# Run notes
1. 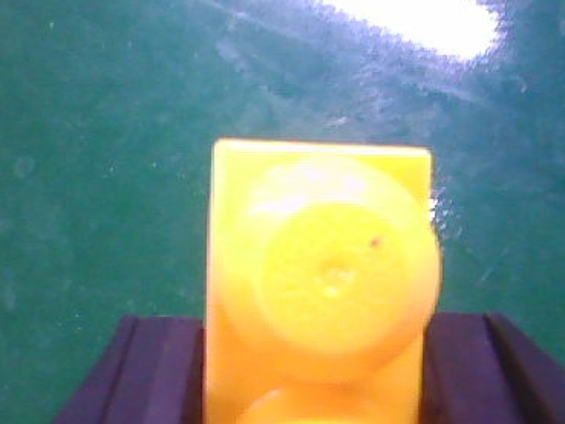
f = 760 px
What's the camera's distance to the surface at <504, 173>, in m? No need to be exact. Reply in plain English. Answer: Relative to the camera, the surface at <504, 173> sits at a depth of 0.32 metres.
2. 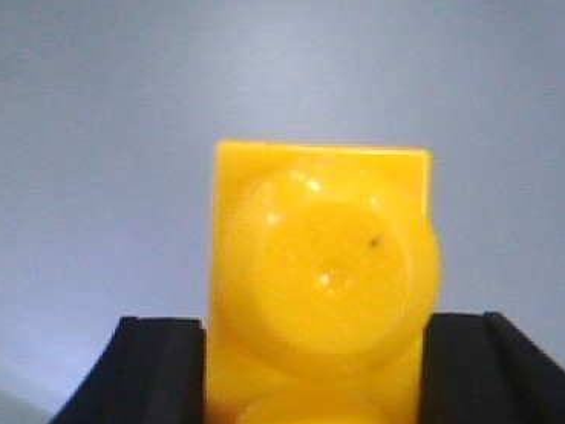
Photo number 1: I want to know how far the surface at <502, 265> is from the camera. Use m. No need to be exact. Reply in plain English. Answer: The camera sees the surface at <502, 265> at a depth of 0.31 metres.
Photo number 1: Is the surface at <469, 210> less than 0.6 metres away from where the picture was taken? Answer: yes
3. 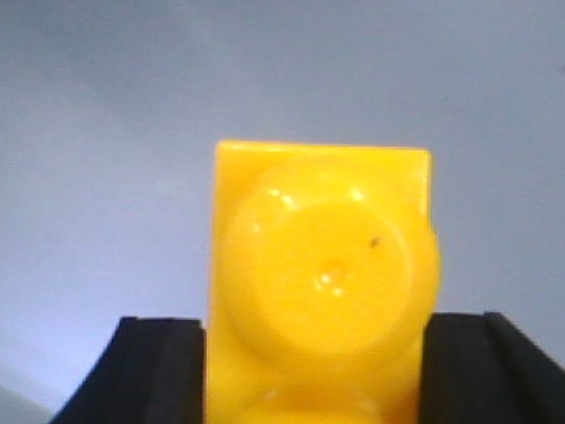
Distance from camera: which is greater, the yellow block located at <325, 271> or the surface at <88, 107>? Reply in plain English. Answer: For the yellow block located at <325, 271> versus the surface at <88, 107>, the deeper object is the surface at <88, 107>.
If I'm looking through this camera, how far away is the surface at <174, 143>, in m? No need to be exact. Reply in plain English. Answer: From the viewpoint of this photo, the surface at <174, 143> is 1.15 metres away.
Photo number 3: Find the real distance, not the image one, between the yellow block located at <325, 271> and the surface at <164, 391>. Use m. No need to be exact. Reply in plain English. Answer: The 3D distance between the yellow block located at <325, 271> and the surface at <164, 391> comes to 0.03 metres.
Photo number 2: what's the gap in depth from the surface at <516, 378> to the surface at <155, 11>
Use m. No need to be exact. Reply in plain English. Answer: Depth-wise, the surface at <155, 11> exceeds the surface at <516, 378> by 1.08 metres.
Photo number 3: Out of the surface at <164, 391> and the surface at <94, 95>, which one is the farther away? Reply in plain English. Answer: From the camera's viewpoint, the farther of the surface at <164, 391> and the surface at <94, 95> is the surface at <94, 95>.
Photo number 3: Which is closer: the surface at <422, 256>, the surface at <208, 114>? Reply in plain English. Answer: Between the surface at <422, 256> and the surface at <208, 114>, the one more in the foreground is the surface at <422, 256>.
